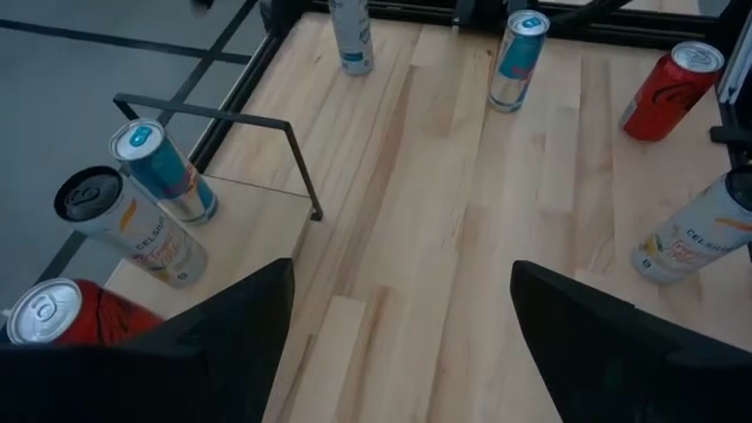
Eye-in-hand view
gripper tip distance to the silver can at (102, 206) (meters) = 0.305
